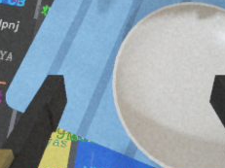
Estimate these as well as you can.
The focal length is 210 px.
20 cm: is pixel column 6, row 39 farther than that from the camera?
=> yes
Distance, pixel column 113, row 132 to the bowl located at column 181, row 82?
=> 9.8 cm
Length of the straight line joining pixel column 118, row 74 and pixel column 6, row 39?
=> 14.2 cm
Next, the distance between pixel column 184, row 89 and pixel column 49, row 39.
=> 17.1 cm
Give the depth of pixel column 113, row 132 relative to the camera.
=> 24.3 cm
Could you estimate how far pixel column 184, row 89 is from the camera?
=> 24.4 cm
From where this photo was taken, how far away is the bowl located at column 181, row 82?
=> 24.4 cm
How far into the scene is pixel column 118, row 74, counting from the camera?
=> 21.5 cm
